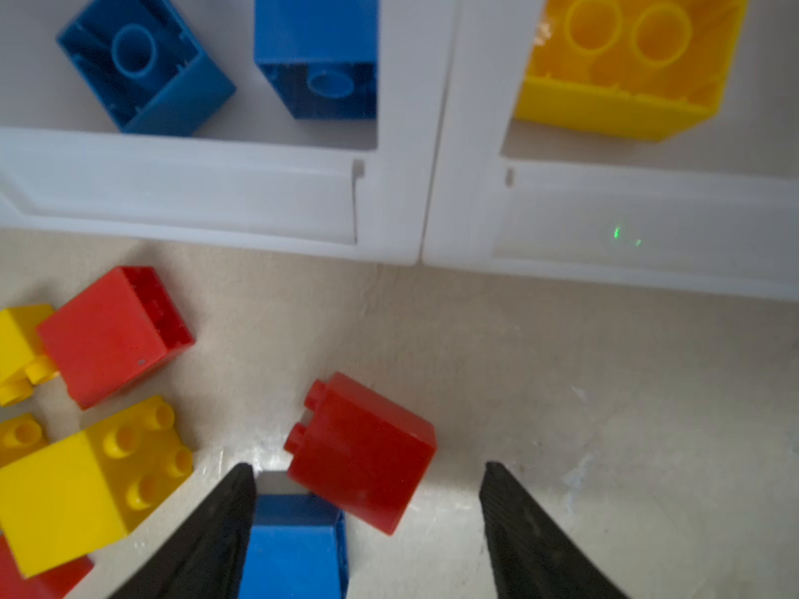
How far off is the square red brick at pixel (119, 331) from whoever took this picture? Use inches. approx. 4.4 inches
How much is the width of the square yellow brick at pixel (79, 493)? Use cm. approx. 3.1 centimeters
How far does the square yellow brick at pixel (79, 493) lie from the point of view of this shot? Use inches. approx. 3.9 inches
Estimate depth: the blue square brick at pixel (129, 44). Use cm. approx. 9.6 centimeters
